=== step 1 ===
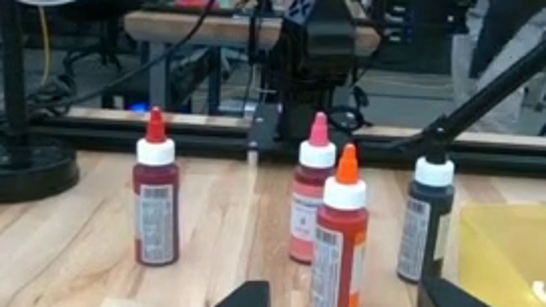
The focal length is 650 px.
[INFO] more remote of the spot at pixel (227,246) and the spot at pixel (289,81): The spot at pixel (289,81)
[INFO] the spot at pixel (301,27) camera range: 27.1 inches
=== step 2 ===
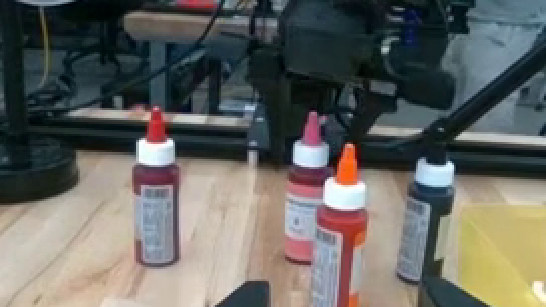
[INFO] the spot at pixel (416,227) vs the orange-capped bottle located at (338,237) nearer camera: The orange-capped bottle located at (338,237)
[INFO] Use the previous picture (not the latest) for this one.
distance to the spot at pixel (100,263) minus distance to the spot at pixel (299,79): -8.5 inches
